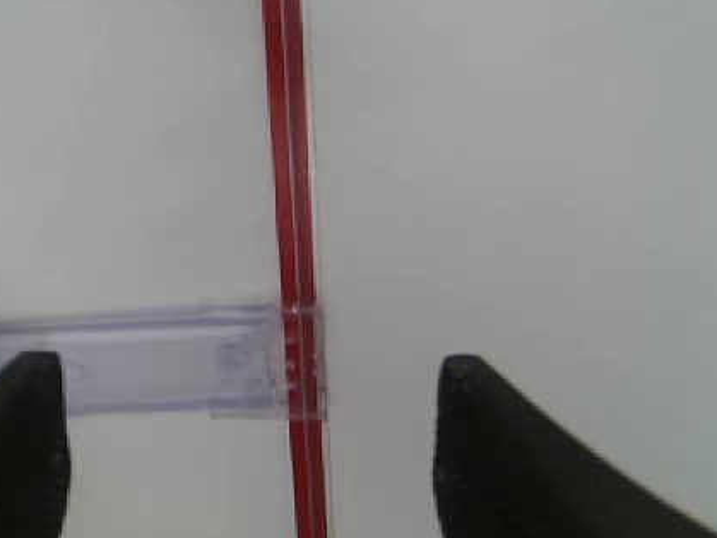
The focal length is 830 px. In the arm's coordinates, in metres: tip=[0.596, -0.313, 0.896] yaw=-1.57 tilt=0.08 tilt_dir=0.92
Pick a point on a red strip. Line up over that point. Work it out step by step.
Red strip: pixel (291, 233)
Going straight down, the gripper lands at: (277, 161)
Gap right in the picture ≈ 0.004 m
Gap up in the picture ≈ -0.022 m
Picture right, in the arm's axes = (cos(yaw), sin(yaw)) = (cos(-1.57), sin(-1.57)) = (0.001, -1.000)
Picture up, in the arm's axes = (-sin(yaw), cos(yaw)) = (1.000, 0.001)
Move = gap right * picture right + gap up * picture up = 0.004 * (0.001, -1.000) + (-0.022) * (1.000, 0.001) = (-0.022, -0.004) m
Target = tip + move = (0.596, -0.313) + (-0.022, -0.004) = (0.574, -0.317) m
Length of the move = sqrt((-0.022)^2 + (-0.004)^2) = 0.022 m
Already lined up (within 0.02 m)? 0.022 >= 0.02, so no
